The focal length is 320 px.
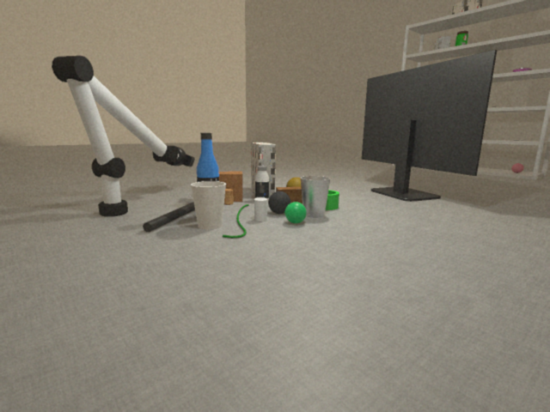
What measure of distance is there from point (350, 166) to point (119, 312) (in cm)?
190.6

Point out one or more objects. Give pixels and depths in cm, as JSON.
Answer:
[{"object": "box", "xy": [263, 159], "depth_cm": 109.6}, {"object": "bottle", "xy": [262, 183], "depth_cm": 104.7}, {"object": "monitor", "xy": [428, 120], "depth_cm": 109.3}, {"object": "cup", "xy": [314, 195], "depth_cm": 87.0}]

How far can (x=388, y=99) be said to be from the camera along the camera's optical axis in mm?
1265

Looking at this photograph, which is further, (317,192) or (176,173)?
(176,173)

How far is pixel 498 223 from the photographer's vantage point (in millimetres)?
857

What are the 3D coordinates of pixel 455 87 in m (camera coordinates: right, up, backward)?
(0.563, 0.372, -0.989)

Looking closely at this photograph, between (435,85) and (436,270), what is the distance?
0.758 m

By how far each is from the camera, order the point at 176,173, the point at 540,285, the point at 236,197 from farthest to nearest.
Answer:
the point at 176,173
the point at 236,197
the point at 540,285

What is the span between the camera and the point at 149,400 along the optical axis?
0.947 feet

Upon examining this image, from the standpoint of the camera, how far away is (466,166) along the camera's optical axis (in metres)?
0.974

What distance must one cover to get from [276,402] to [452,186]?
140.9 cm

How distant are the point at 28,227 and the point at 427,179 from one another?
5.337ft

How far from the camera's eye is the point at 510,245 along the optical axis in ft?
2.264

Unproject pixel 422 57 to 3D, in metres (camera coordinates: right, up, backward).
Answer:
(0.951, 0.962, -2.041)

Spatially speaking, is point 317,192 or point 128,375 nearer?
point 128,375

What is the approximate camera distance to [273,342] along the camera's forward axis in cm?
37.0

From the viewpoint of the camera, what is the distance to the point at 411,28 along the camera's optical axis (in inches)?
80.30

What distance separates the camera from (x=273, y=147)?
1096mm
